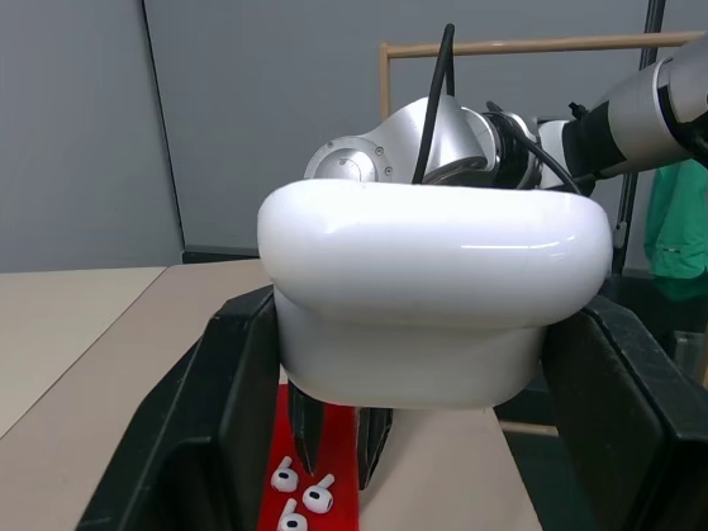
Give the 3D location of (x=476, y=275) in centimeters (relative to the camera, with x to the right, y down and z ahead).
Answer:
(1.8, 0.1, 7.3)

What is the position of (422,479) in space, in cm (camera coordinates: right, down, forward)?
(4.3, 13.3, 30.6)

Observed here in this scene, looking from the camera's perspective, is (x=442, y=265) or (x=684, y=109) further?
(x=684, y=109)

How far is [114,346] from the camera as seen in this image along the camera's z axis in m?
0.492

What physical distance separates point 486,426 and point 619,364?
11.99 inches

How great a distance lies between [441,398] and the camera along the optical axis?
0.303 feet

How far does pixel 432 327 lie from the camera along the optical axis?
0.276 feet

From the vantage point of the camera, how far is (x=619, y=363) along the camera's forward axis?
6.8 centimetres

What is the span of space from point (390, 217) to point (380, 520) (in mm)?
257

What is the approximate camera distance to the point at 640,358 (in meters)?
0.068

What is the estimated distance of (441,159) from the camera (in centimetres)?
26.6

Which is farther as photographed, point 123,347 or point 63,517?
point 123,347

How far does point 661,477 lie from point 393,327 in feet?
0.141

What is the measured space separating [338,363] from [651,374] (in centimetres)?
4.9

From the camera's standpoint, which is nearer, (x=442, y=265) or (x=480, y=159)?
(x=442, y=265)

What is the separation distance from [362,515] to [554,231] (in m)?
0.260

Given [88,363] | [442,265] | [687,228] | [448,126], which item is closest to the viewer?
[442,265]

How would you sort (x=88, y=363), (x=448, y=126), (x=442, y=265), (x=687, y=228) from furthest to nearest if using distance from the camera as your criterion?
(x=687, y=228) > (x=88, y=363) > (x=448, y=126) > (x=442, y=265)

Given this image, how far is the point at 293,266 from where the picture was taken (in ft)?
0.244

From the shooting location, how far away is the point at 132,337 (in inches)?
19.94

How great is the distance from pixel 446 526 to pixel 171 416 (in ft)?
0.838

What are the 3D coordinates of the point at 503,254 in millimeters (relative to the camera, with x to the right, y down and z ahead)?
(22, -2, 72)

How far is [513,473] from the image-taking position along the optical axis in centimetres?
30.7
